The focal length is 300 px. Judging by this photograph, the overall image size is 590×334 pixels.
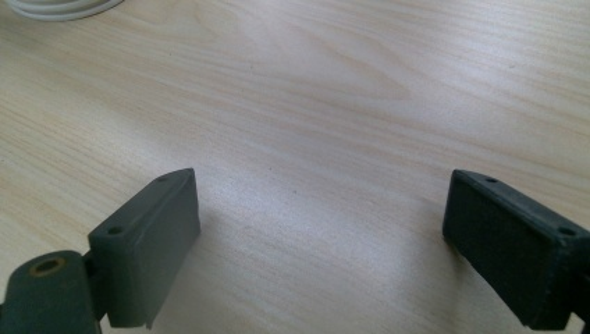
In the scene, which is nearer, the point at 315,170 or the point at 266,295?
the point at 266,295

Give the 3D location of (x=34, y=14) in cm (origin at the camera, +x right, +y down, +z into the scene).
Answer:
(-13.0, -7.6, 15.0)

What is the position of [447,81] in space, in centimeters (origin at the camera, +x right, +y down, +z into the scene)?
(6.8, -3.8, 13.3)

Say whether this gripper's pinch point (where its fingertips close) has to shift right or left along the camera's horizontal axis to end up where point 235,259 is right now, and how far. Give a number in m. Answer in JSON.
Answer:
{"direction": "left", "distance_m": 0.028}

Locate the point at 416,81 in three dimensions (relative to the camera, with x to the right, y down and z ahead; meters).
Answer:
(0.054, -0.038, 0.133)

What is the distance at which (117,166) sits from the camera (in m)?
0.11

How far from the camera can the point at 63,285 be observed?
5.2 cm

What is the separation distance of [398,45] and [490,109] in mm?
50

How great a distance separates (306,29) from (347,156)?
0.07m

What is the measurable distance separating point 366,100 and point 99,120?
0.364 ft

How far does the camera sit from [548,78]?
134mm

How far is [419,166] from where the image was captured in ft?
0.37

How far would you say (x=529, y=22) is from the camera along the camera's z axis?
152 millimetres

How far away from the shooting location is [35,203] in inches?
4.17

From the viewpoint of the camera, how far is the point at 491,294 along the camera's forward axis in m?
0.09

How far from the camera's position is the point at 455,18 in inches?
6.04

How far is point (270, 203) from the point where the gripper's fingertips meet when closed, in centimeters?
1.9

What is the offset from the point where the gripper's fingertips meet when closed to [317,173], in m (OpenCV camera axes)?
(0.000, -0.004, -0.001)

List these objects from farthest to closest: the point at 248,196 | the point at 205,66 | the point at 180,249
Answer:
1. the point at 205,66
2. the point at 248,196
3. the point at 180,249

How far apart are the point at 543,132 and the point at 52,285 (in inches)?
6.34

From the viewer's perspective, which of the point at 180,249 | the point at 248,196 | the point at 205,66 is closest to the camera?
the point at 180,249

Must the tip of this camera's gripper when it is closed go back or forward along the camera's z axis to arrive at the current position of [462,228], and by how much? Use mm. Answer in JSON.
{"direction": "back", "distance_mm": 36}

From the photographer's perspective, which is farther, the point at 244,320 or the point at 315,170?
the point at 315,170

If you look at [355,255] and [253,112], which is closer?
[355,255]

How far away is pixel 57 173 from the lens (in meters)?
0.11

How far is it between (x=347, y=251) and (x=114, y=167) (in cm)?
9.0

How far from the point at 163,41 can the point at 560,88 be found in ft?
0.60
